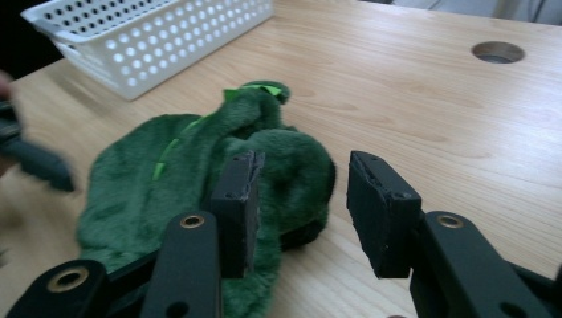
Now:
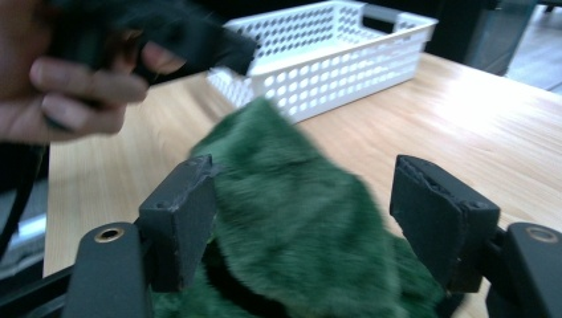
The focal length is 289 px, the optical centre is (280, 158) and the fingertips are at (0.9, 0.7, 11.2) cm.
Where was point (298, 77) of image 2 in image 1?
[144, 34]
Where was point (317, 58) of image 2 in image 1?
[155, 12]
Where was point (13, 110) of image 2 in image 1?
out of view
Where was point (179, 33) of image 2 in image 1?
out of view
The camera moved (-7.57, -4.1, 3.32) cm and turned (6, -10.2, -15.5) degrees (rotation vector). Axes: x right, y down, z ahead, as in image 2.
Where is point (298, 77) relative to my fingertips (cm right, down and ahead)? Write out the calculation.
Same point in image 1: (144, 34)
Lens distortion: small
Without the rotation = (144, 34) rotated by (-6, 10.2, 15.5) degrees = (236, 52)
Disparity in x = 236 - 298 = -62 px
Pixels from centre = 236 - 280 = -44 px
Depth = (focal length × move right - pixels from centre × move ahead) / disparity = (289 × (-7.57) - (-44) × 3.32) / (-62) = (-2187.73 - (-146.08)) / (-62) = -2041.65 / (-62) = 32.9 cm
Right of the camera = (x - centre x) × depth / focal length = (298 - 280) × 32.9 / 289 = 2.0 cm
Down from the camera = (y - centre y) × depth / focal length = (77 - 158) × 32.9 / 289 = -9.2 cm
Offset = (right, down, depth) - fingertips = (2.0, -9.2, 32.9) - (0.9, 0.7, 11.2) = (1.1, -9.9, 21.7) cm
Is that point where the fingertips would close? no
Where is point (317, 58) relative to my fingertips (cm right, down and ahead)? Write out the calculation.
Same point in image 1: (155, 12)
Lens distortion: small
Without the rotation = (155, 12) rotated by (-6, 10.2, 15.5) degrees = (251, 35)
Disparity in x = 251 - 317 = -66 px
Pixels from centre = 251 - 280 = -29 px
Depth = (focal length × move right - pixels from centre × move ahead) / disparity = (289 × (-7.57) - (-29) × 3.32) / (-66) = (-2187.73 - (-96.28)) / (-66) = -2091.45 / (-66) = 31.7 cm
Right of the camera = (x - centre x) × depth / focal length = (317 - 280) × 31.7 / 289 = 4.1 cm
Down from the camera = (y - centre y) × depth / focal length = (58 - 158) × 31.7 / 289 = -11.0 cm
Offset = (right, down, depth) - fingertips = (4.1, -11.0, 31.7) - (0.9, 0.7, 11.2) = (3.2, -11.7, 20.5) cm
Is that point where the fingertips would close? no
